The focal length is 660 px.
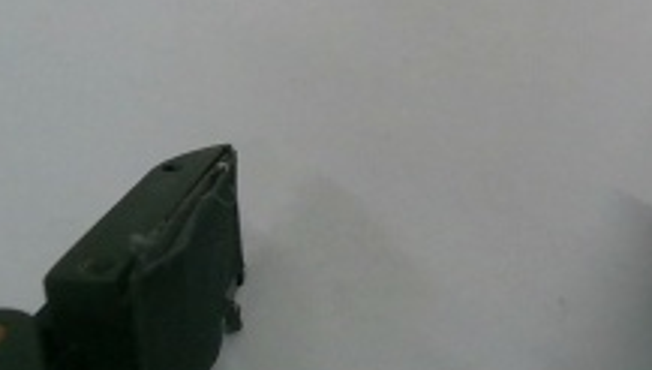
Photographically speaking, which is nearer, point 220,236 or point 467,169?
point 220,236

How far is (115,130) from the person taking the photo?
127 mm

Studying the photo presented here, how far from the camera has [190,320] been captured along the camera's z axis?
0.255 ft

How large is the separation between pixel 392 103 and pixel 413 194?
0.76 inches

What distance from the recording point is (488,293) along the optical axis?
105mm

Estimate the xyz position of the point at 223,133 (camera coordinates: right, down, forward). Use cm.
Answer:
(-1.8, -1.0, 12.4)

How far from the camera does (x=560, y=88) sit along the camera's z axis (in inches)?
4.71

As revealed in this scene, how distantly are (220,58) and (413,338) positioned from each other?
6.6cm

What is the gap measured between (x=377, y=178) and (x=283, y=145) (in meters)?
0.018

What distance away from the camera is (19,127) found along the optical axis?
130 mm

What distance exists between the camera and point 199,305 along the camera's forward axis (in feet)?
0.263

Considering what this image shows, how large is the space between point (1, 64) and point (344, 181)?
2.90 inches

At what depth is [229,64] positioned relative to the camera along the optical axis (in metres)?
0.131

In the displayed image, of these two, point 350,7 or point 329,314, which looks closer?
point 329,314

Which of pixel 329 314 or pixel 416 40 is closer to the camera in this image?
pixel 329 314

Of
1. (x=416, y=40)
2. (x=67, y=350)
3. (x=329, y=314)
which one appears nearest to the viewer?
(x=67, y=350)

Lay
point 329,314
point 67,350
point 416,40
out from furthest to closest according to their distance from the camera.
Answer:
point 416,40, point 329,314, point 67,350

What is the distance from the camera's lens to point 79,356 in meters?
0.067

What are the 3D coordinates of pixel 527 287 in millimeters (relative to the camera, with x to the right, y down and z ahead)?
(33, 17, 104)

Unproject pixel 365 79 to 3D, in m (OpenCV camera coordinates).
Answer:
(0.008, -0.020, 0.126)

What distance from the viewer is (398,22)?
0.430ft

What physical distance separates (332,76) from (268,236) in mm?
34
